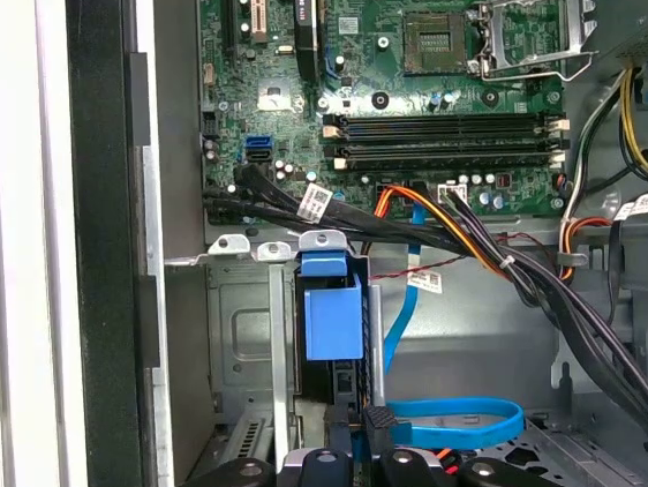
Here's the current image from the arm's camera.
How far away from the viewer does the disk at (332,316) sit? 0.17 m.
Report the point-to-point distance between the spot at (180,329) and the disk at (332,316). 0.12 m.
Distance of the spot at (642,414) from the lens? 0.20 m.
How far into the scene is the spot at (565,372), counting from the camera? 0.27 m.
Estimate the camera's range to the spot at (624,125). 0.29 m.
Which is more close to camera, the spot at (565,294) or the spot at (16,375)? The spot at (565,294).
